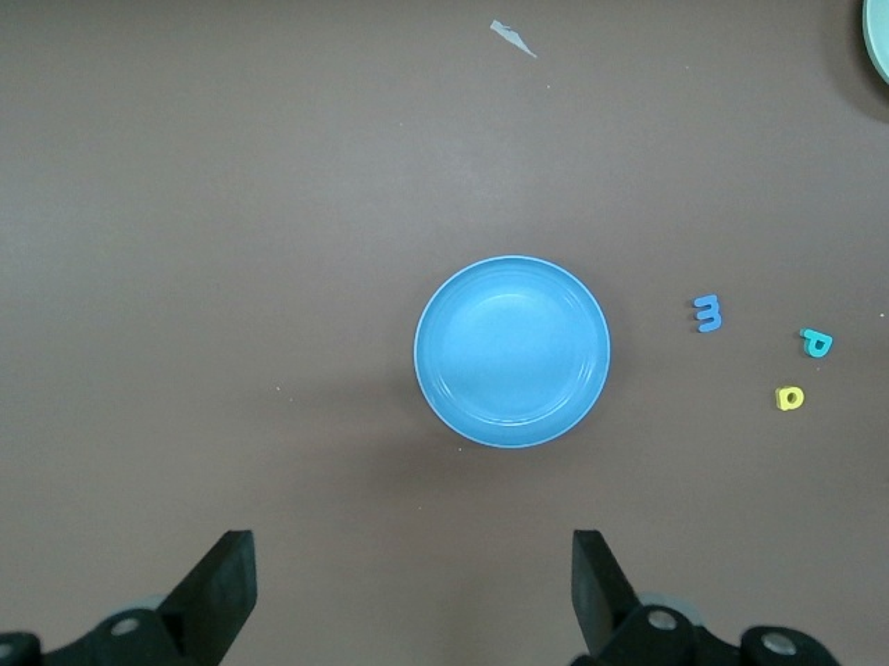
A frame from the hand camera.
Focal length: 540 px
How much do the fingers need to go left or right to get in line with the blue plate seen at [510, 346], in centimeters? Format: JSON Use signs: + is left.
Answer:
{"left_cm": -7.4}
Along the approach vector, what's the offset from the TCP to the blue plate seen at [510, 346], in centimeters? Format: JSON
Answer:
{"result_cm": 40.0}
